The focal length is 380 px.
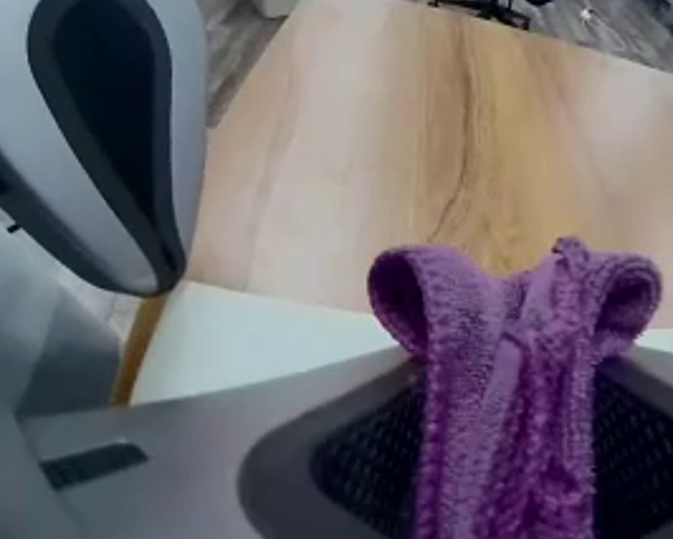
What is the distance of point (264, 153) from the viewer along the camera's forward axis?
0.24 m

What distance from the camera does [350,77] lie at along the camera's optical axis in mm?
287

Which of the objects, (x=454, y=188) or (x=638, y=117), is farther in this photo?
(x=638, y=117)

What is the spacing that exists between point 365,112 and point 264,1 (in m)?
1.95

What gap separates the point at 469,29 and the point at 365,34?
4.98 inches

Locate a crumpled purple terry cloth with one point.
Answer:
(502,461)

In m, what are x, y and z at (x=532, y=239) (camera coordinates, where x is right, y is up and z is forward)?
(0.117, 0.014, 0.214)

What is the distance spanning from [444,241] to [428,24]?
27.6 cm

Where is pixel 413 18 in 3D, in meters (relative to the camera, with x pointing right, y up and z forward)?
(0.063, 0.262, 0.349)

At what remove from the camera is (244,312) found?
0.14 metres

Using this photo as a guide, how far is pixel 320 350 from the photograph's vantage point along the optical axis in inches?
5.06

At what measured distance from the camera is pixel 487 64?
1.022 ft

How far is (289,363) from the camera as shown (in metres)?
0.13

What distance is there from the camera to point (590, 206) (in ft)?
0.74

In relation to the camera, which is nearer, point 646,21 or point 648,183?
point 648,183

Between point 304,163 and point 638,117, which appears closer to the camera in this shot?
point 304,163

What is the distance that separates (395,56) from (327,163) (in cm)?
14.7

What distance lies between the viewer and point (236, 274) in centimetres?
20.5
